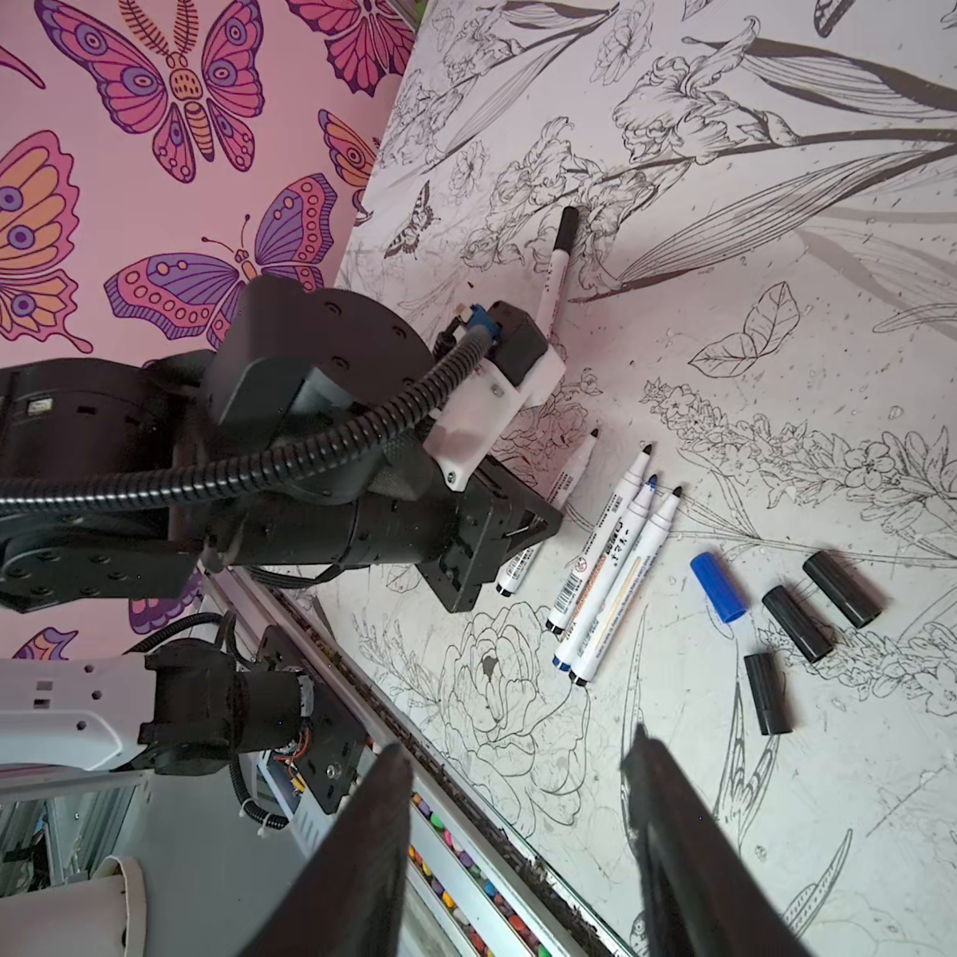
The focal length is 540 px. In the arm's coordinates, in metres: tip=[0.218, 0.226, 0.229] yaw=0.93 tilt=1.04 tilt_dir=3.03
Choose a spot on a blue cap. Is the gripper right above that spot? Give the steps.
Blue cap: pixel (718, 587)
Going straight down, the gripper lands at: (817, 718)
Error right in the picture ≈ -0.034 m
Error up in the picture ≈ 0.058 m
Picture right, in the arm's axes = (cos(yaw), sin(yaw)) = (cos(0.93), sin(0.93)) = (0.598, 0.802)
Picture up, in the arm's axes = (-sin(yaw), cos(yaw)) = (-0.802, 0.598)
Move = error right * picture right + error up * picture up = -0.034 * (0.598, 0.802) + 0.058 * (-0.802, 0.598) = (-0.067, 0.007) m
New position = tip + move = (0.218, 0.226) + (-0.067, 0.007) = (0.151, 0.233) m
Distance to move = sqrt((-0.067)^2 + 0.007^2) = 0.067 m
Lined up (within 0.02 m)? 0.067 >= 0.02, so no
